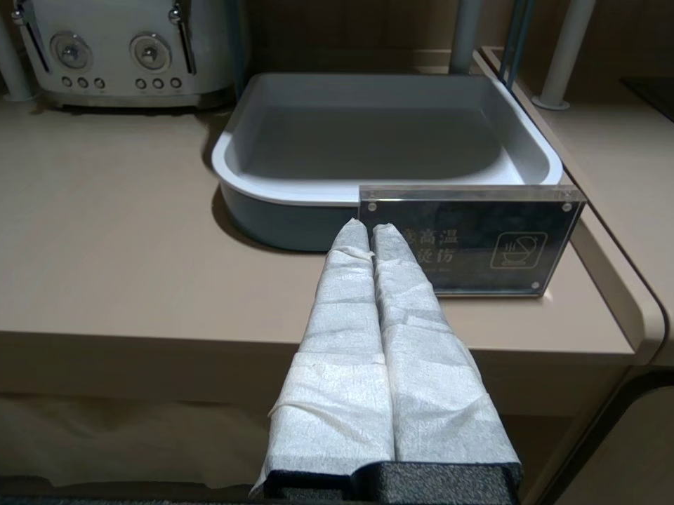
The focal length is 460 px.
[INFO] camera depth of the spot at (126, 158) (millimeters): 517
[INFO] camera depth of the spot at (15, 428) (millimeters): 437
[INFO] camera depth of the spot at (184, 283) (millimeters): 361
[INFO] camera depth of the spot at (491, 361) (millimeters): 320
